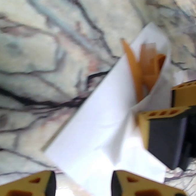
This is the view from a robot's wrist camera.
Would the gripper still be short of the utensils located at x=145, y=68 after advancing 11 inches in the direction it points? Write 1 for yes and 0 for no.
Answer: 0
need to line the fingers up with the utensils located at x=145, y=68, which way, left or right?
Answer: right
